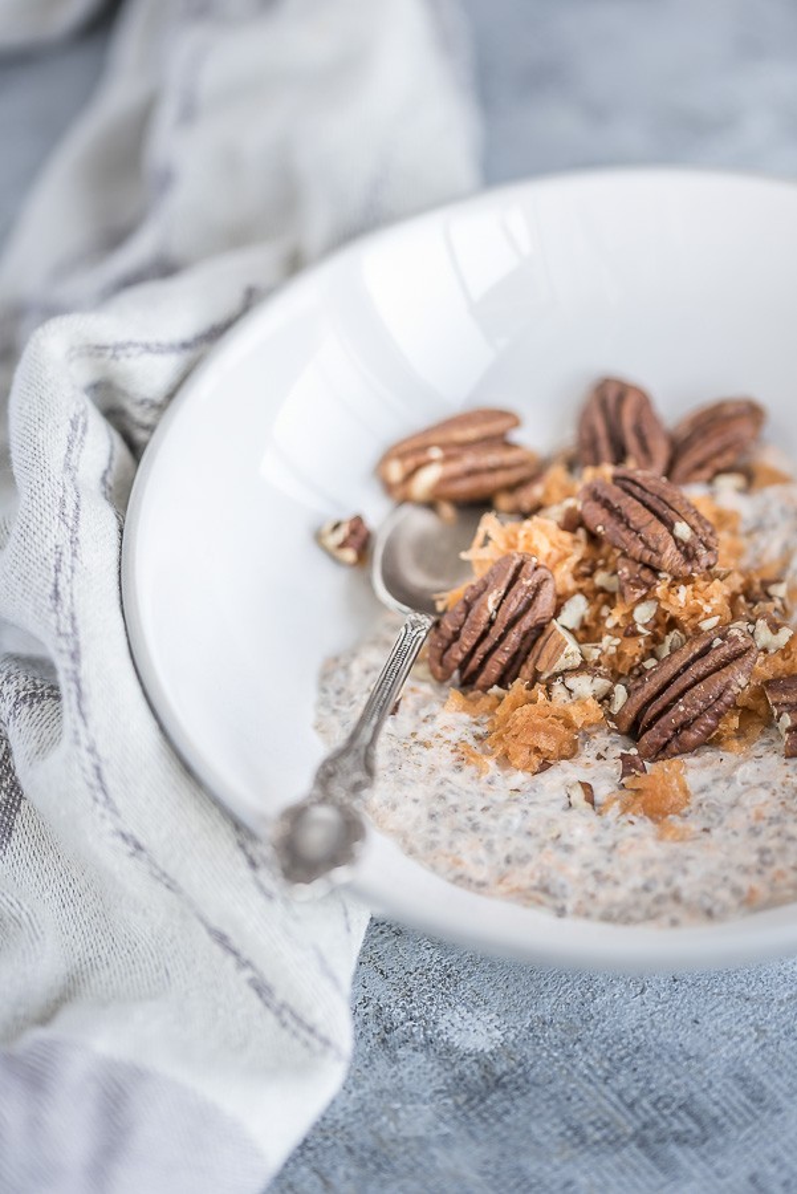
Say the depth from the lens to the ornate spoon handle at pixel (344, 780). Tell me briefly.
Maybe 38.6 centimetres.
